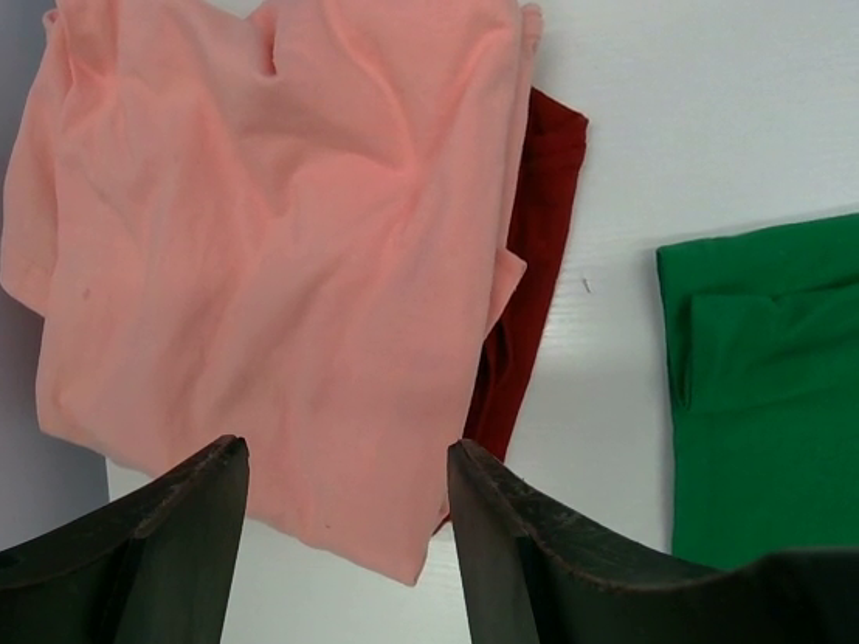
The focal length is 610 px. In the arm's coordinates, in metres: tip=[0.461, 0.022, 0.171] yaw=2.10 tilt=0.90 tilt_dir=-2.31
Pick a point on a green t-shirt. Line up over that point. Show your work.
Green t-shirt: at (760, 306)
Going straight down, the gripper lands at: (435, 412)
Gap right in the picture ≈ 0.118 m
Gap up in the picture ≈ 0.040 m
Picture right, in the arm's axes = (cos(yaw), sin(yaw)) = (cos(2.10), sin(2.10)) = (-0.505, 0.863)
Picture up, in the arm's axes = (-sin(yaw), cos(yaw)) = (-0.863, -0.505)
Move = gap right × picture right + gap up × picture up = 0.118 × (-0.505, 0.863) + 0.040 × (-0.863, -0.505) = (-0.094, 0.082) m
Target = tip + move = (0.461, 0.022) + (-0.094, 0.082) = (0.367, 0.104) m
Length of the move = √((-0.094)² + 0.082²) = 0.125 m
Lined up to begin with (within 0.02 m)? 0.125 ≥ 0.02, so no
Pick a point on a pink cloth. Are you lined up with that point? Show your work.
Pink cloth: at (258, 205)
Going straight down, the gripper lands at: (435, 412)
Gap right in the picture ≈ -0.085 m
Gap up in the picture ≈ 0.090 m
Picture right, in the arm's axes = (cos(yaw), sin(yaw)) = (cos(2.10), sin(2.10)) = (-0.505, 0.863)
Picture up, in the arm's axes = (-sin(yaw), cos(yaw)) = (-0.863, -0.505)
Move = gap right × picture right + gap up × picture up = -0.085 × (-0.505, 0.863) + 0.090 × (-0.863, -0.505) = (-0.035, -0.119) m
Target = tip + move = (0.461, 0.022) + (-0.035, -0.119) = (0.426, -0.097) m
Length of the move = √((-0.035)² + (-0.119)²) = 0.124 m
Lined up (within 0.02 m)? 0.124 ≥ 0.02, so no
